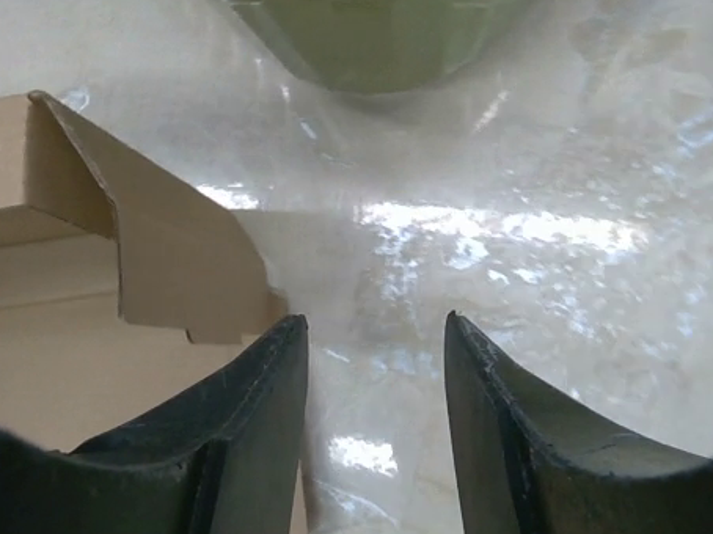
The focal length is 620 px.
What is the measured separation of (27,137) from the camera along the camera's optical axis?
0.146 meters

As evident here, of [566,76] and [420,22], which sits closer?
[420,22]

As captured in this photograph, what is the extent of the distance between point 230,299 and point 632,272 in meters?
0.165

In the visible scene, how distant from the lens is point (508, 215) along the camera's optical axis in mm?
263

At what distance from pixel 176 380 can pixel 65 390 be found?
0.053 m

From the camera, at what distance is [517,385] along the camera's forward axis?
0.318 feet

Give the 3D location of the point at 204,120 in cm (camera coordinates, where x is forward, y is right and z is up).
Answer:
(28.0, -6.8, 6.6)

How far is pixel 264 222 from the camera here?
27.6 centimetres

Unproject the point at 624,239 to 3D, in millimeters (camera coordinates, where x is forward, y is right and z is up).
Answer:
(257, 113, 12)

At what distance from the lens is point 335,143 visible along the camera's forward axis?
273 mm

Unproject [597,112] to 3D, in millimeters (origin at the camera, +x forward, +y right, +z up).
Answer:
(259, 103, 66)

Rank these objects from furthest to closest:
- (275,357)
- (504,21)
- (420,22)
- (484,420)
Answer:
(504,21) > (420,22) > (275,357) > (484,420)

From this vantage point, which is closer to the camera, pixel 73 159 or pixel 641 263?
pixel 73 159

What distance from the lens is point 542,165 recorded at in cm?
26.2

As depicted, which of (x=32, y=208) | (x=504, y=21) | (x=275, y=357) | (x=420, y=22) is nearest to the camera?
(x=275, y=357)

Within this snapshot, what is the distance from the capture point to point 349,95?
0.272 m

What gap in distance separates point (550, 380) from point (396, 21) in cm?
16.6

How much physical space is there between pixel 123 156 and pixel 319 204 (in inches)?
4.32

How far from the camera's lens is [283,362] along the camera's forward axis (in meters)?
0.113

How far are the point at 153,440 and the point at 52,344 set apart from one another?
0.789 feet

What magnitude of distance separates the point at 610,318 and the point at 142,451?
0.229 meters

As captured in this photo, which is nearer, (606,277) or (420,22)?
(420,22)

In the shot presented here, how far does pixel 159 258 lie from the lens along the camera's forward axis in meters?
0.171
